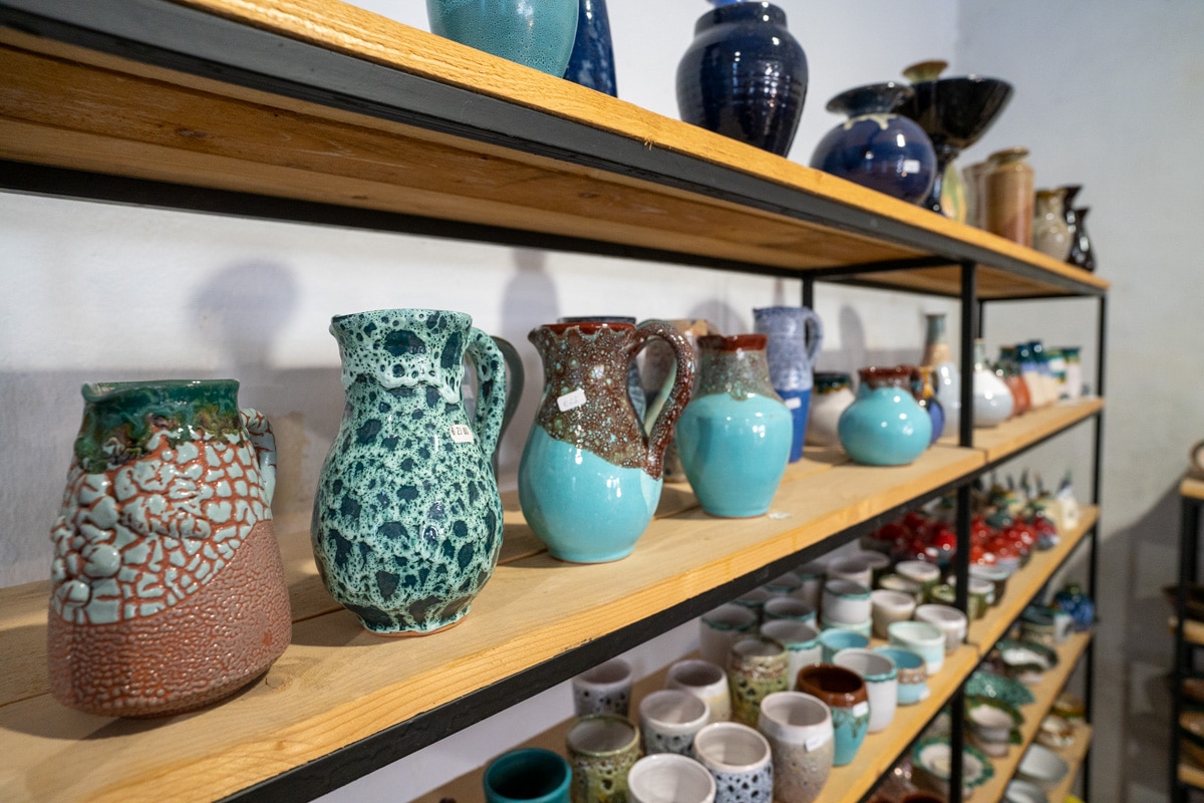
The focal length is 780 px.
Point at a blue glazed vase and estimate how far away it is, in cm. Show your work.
Location: (409, 471)
Endpoints: (397, 634), (421, 309)
Size in the image = sqrt((421 - 397)^2 + (634 - 309)^2) = 326 px
Physical size ≈ 22.1 cm
Depth = focal length * physical size / size in the image = 780 * 22.1 / 326 = 52.9 cm
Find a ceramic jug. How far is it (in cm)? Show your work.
Location: (165, 553)
Endpoints: (148, 714), (185, 381)
Size in the image = sqrt((185 - 148)^2 + (714 - 381)^2) = 335 px
Physical size ≈ 18.7 cm
Depth = focal length * physical size / size in the image = 780 * 18.7 / 335 = 43.5 cm
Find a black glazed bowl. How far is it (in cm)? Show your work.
Location: (956, 108)
Endpoints: (897, 112), (1010, 98)
Size in the image = sqrt((1010 - 897)^2 + (112 - 98)^2) = 114 px
Physical size ≈ 18.1 cm
Depth = focal length * physical size / size in the image = 780 * 18.1 / 114 = 123.8 cm
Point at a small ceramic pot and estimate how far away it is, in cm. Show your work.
Location: (841, 706)
Endpoints: (824, 663), (856, 754)
Size in the image = sqrt((856 - 824)^2 + (754 - 663)^2) = 96 px
Physical size ≈ 11.2 cm
Depth = focal length * physical size / size in the image = 780 * 11.2 / 96 = 91.0 cm
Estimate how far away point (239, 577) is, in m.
0.456
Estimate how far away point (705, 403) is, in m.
0.785
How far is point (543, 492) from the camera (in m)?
0.643
